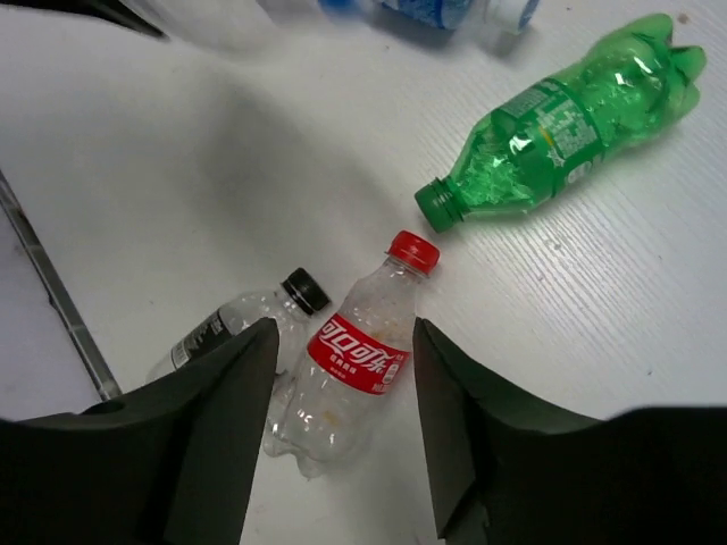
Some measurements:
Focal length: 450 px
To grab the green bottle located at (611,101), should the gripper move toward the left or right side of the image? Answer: right
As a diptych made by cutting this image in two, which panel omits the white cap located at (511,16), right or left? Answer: left
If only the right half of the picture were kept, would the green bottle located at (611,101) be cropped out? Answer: no
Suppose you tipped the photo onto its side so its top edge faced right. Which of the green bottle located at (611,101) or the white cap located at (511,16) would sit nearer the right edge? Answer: the white cap
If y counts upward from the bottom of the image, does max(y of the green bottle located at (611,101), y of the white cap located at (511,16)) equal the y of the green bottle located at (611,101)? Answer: no
